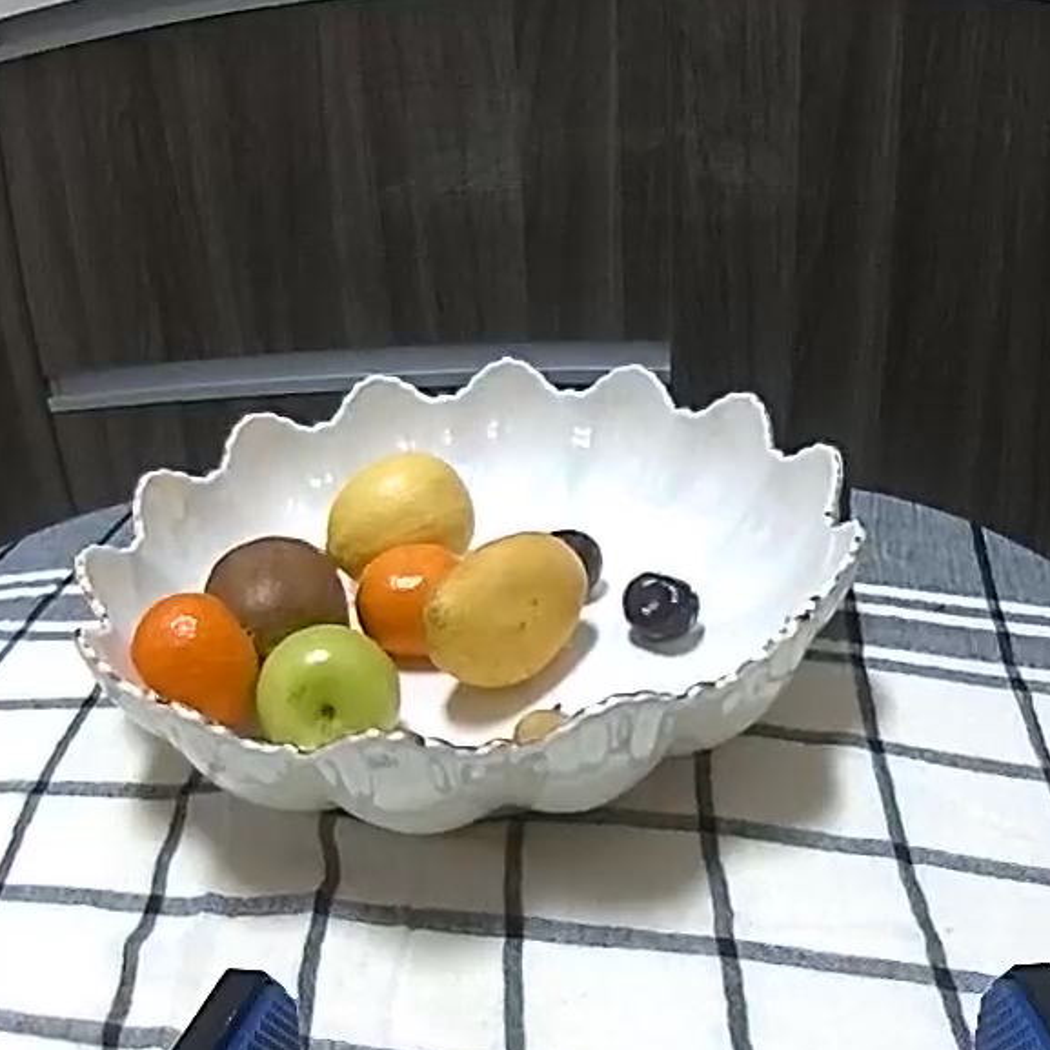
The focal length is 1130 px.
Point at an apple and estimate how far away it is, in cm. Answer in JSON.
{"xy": [330, 681], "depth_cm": 35.0}
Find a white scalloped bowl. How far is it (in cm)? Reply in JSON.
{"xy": [685, 492], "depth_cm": 47.5}
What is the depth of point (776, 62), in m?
0.76
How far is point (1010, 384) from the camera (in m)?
0.90
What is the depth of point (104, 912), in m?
0.32
